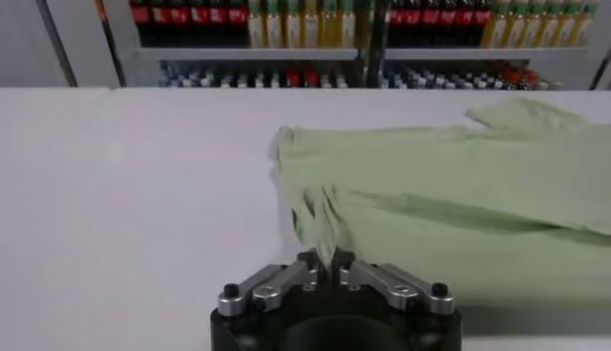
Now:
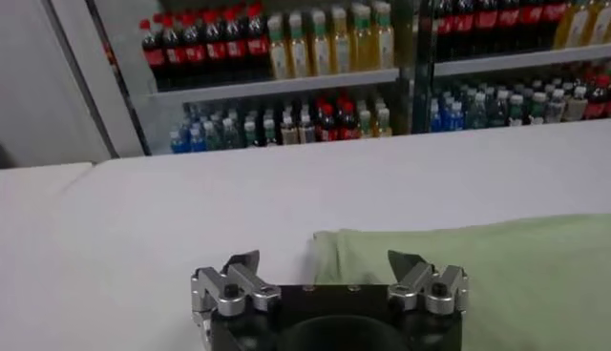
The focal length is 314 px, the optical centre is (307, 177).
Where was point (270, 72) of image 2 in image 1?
[247, 41]
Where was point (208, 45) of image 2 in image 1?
[192, 8]
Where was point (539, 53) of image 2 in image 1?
[469, 50]
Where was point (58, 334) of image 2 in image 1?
[124, 169]
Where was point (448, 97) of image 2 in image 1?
[397, 79]
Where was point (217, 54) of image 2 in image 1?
[200, 18]
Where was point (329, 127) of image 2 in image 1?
hidden
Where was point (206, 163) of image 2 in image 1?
[204, 93]
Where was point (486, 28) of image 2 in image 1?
[429, 23]
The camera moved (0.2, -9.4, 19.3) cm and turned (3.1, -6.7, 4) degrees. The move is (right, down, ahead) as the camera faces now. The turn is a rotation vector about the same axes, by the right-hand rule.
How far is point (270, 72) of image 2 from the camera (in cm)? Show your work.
In image 1: (247, 41)
Lens distortion: small
Corrected for the turn = (247, 41) rotated by (-3.1, 6.7, -4) degrees = (277, 66)
Disparity in x = 277 - 270 = 7 px, too small to triangulate
Estimated depth ≈ 111.0 cm
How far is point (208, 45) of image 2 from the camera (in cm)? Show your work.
In image 1: (192, 8)
Lens distortion: small
Corrected for the turn = (192, 8) rotated by (-3.1, 6.7, -4) degrees = (224, 41)
Disparity in x = 224 - 208 = 16 px
Pixels from centre = 224 - 307 = -83 px
Depth = (focal length · move right - pixels from centre · move ahead) / disparity = (314 · 0.2 - (-83) · 19.3) / 16 = (62.8 - (-1601.9)) / 16 = 1664.7 / 16 = 104.0 cm
